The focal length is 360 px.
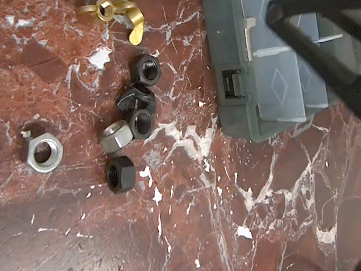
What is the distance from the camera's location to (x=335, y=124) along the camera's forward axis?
55.7cm

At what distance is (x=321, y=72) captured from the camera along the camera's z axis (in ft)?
0.623

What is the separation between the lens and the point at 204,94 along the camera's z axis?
1.185 ft

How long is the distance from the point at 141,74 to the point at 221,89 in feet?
0.334

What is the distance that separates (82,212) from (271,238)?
0.254m

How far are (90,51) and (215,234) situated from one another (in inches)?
8.37

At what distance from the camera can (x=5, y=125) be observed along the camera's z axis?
0.769 feet

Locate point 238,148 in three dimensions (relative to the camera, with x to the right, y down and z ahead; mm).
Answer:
(63, 11, 400)

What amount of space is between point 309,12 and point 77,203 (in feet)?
0.663

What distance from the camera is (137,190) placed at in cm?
31.0

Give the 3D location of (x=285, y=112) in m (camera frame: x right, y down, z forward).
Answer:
(0.112, -0.025, 0.383)

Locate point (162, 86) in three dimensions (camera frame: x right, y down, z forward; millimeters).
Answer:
(-16, -43, 323)

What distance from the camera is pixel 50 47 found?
0.251 m

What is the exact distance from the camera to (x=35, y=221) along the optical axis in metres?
0.253

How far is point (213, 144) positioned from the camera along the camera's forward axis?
1.223 ft

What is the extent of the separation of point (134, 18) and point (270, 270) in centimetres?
31.8

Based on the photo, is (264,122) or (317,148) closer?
(264,122)

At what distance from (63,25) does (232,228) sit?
259 mm

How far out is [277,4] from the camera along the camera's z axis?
198mm
